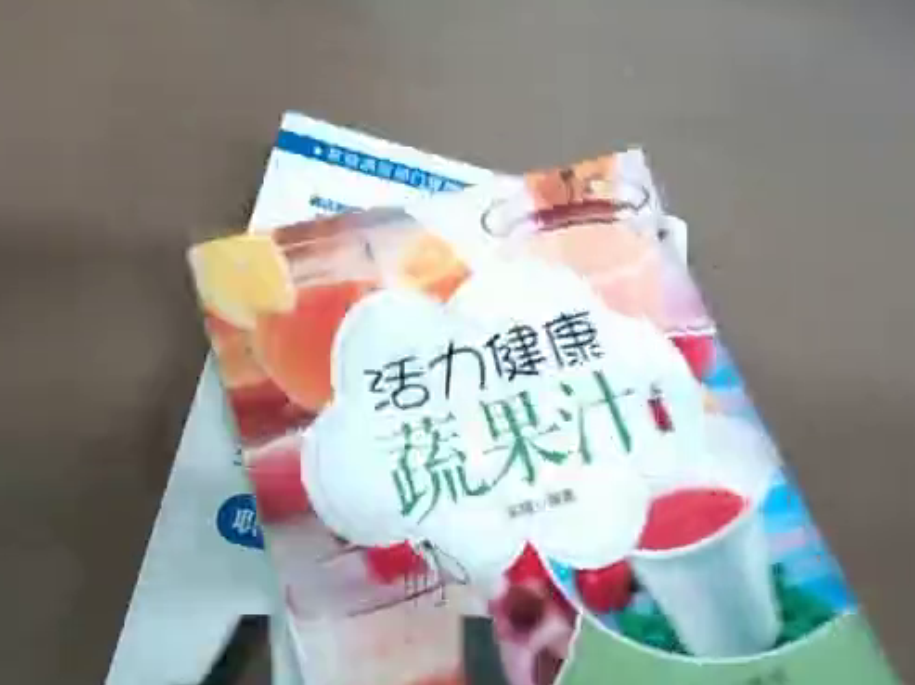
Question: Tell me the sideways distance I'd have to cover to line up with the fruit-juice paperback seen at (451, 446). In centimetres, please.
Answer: right 2.2 centimetres

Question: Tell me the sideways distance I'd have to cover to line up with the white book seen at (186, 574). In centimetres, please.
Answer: left 6.3 centimetres

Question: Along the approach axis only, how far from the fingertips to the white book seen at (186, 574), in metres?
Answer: 0.069 metres

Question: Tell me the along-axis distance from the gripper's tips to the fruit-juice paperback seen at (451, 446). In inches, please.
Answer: 3.8 inches

